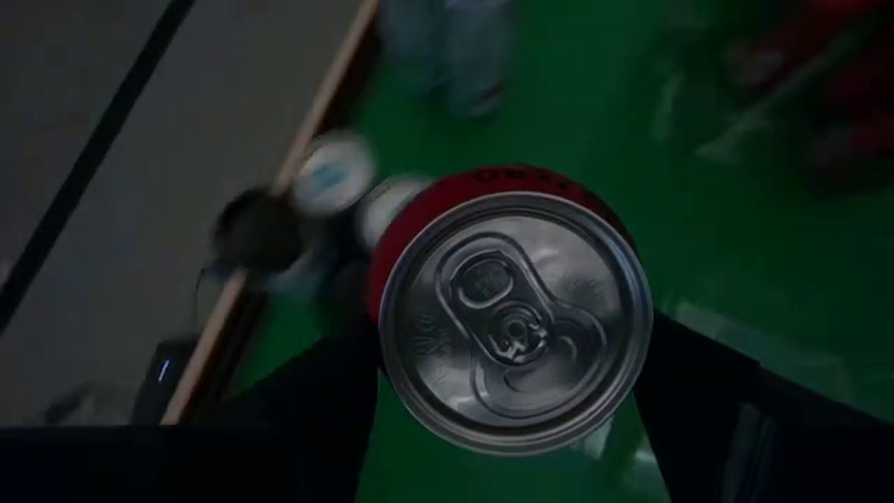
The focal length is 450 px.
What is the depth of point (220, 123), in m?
1.392
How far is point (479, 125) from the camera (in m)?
0.447
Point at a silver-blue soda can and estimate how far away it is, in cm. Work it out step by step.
Position in the image: (470, 81)
Opposite edges: (443, 57), (509, 57)
Size in the image = 509 - 443 = 66 px
Real size ≈ 5.2 cm
Depth = focal length × real size / size in the image = 450 × 5.2 / 66 = 35.5 cm
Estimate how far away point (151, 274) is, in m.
1.285
